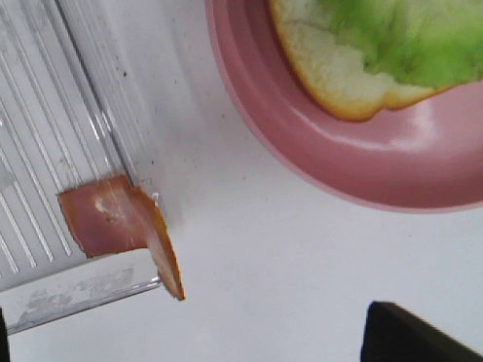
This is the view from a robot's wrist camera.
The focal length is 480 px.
How far is the plate at column 424, row 156 from the end effector fingertips? Give it in meters. Number only.
Answer: 0.188
